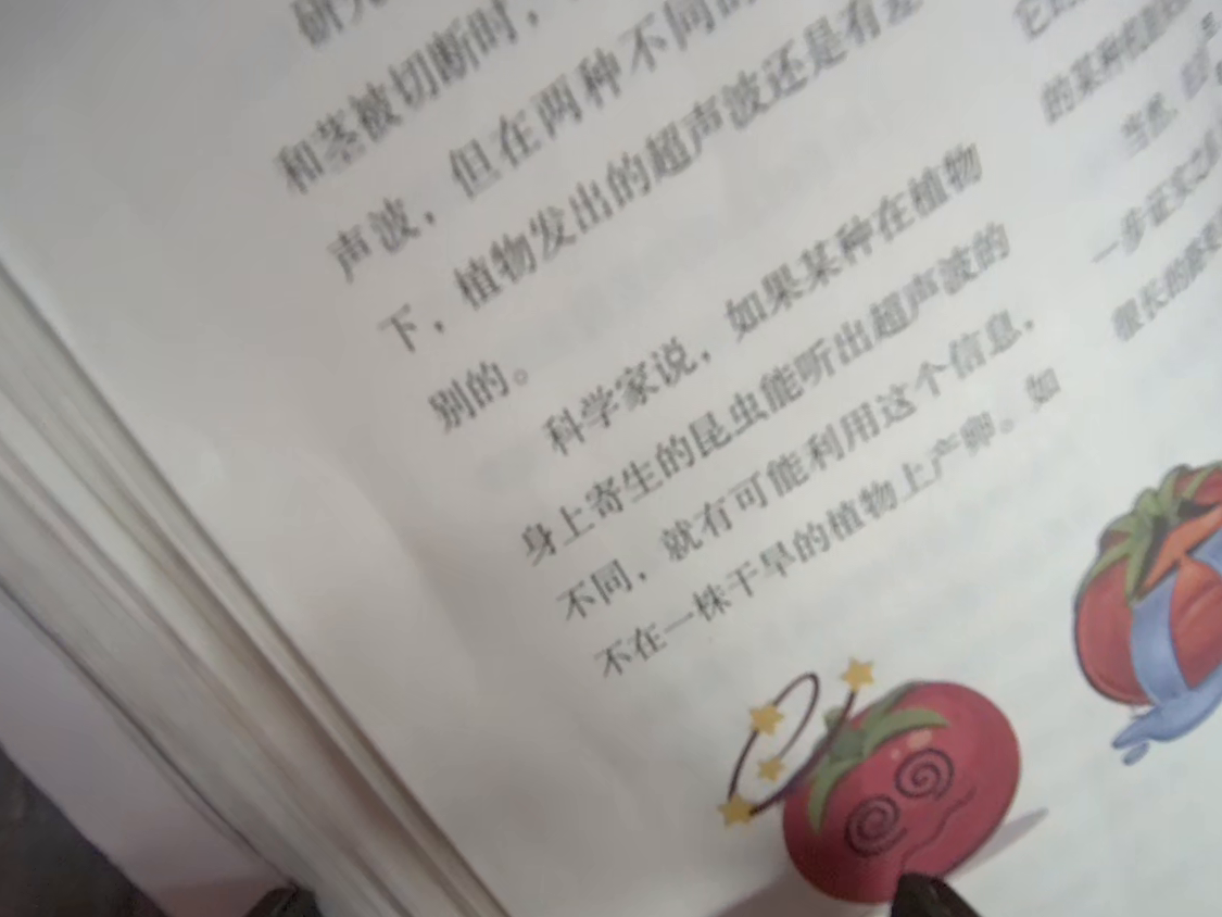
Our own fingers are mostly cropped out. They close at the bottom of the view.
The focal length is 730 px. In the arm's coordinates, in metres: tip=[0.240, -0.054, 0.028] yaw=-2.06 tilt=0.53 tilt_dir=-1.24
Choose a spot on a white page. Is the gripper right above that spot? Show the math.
White page: pixel (66, 30)
Spot straight below the gripper: (590, 886)
Offset right in the image ~ -0.054 m
Offset up in the image ~ 0.093 m
Image right, in the arm's axes = (cos(yaw), sin(yaw)) = (cos(-2.06), sin(-2.06)) = (-0.470, -0.883)
Image up, in the arm's axes = (-sin(yaw), cos(yaw)) = (0.883, -0.470)
Move = offset right * image right + offset up * image up = -0.054 * (-0.470, -0.883) + 0.093 * (0.883, -0.470) = (0.107, 0.004) m
Goal = tip + move = (0.240, -0.054) + (0.107, 0.004) = (0.347, -0.050) m
Length of the move = sqrt(0.107**2 + 0.004**2) = 0.107 m
Lined up (within 0.02 m)? 0.107 >= 0.02, so no
